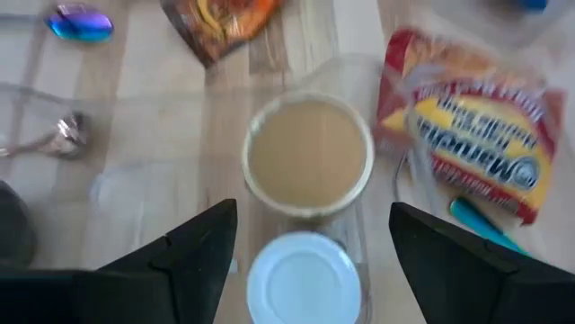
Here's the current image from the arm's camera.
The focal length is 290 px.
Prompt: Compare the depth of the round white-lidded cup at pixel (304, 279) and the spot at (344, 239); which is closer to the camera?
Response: the round white-lidded cup at pixel (304, 279)

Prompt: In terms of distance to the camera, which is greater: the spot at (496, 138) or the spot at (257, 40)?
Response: the spot at (257, 40)

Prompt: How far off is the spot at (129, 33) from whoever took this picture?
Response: 12.2in

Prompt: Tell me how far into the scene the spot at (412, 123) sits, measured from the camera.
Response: 8.5in

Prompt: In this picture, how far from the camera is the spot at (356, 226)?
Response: 9.0in

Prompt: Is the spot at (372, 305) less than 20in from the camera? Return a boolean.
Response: true

